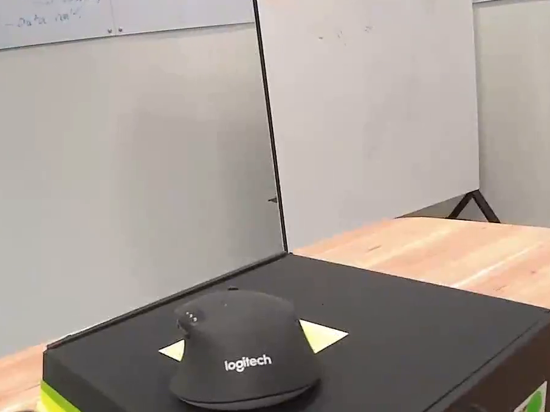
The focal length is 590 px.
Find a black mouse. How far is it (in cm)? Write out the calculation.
Location: (249, 354)
Edge pixels: (184, 345), (317, 358)
Size in pixels = sqrt((317 - 184)^2 + (358 - 345)^2) = 134 px
Physical size ≈ 6.2 cm
Distance from the camera = focal length * physical size / size in pixels = 590 * 6.2 / 134 = 27.3 cm
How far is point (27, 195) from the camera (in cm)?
193.9
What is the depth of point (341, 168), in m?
2.321
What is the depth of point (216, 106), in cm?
228.5
